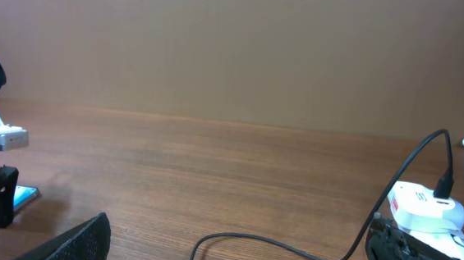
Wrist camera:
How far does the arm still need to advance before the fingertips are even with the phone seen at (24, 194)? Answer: 0.238 m
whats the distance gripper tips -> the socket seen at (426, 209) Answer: 0.295 m
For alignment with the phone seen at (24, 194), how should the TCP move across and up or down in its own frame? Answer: left by 0.315 m and down by 0.171 m
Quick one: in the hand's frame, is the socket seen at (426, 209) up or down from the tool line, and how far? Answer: down by 0.129 m
